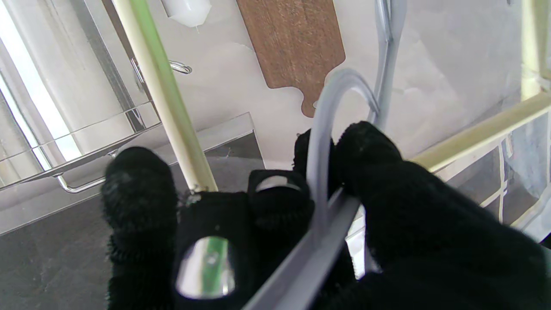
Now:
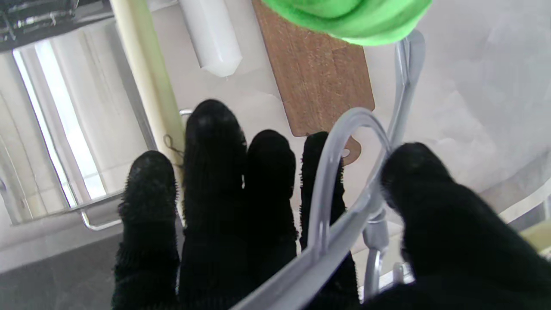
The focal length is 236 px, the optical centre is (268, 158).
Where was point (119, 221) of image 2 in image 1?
[99, 183]
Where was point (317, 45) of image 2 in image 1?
out of view
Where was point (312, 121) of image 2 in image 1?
[286, 72]
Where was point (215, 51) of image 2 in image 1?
out of view
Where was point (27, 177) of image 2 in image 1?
out of view
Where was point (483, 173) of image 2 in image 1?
[445, 120]
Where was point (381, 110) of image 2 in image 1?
[352, 61]
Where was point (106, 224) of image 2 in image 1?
[85, 186]
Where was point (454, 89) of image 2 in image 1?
[418, 39]
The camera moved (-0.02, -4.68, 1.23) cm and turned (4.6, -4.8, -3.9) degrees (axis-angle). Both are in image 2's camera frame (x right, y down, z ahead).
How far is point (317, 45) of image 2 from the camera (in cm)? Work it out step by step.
Match in image 1: out of view, so can't triangulate
Depth by eye ~ 37.2 cm
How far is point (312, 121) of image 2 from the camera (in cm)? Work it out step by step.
Match in image 1: (286, 72)
Lens distortion: small
Without the rotation = (286, 72) rotated by (-4.6, 4.8, 3.9) degrees = (310, 94)
Disparity in y = 94 - 121 = -27 px
Pixels from centre = 94 - 158 = -64 px
Depth = (focal length * move down - pixels from centre * move ahead) / disparity = (236 * (-4.68) - (-64) * 1.23) / (-27) = (-1104.48 - (-78.72)) / (-27) = -1025.76 / (-27) = 38.0 cm
